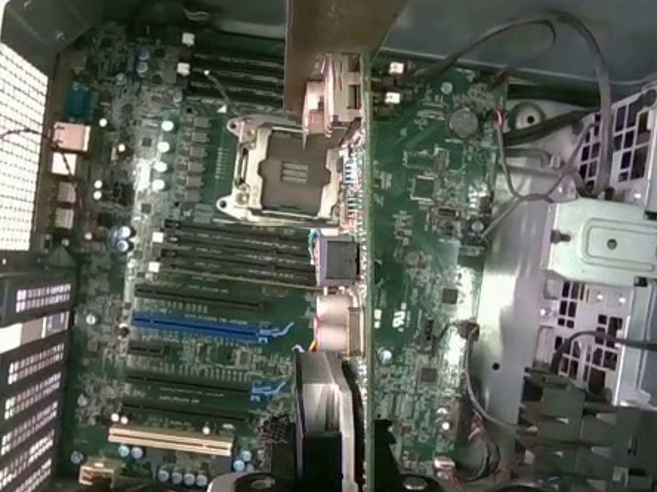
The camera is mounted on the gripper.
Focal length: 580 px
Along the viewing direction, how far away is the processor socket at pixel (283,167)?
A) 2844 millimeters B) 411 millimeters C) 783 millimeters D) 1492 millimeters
B
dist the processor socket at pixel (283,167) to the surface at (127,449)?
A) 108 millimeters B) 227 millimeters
B
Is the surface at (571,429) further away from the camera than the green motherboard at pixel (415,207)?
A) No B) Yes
A
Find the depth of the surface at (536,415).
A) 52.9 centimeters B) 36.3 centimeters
B
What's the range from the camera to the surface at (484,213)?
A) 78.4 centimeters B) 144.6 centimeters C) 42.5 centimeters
C
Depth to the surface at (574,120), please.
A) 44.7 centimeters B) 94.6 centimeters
A
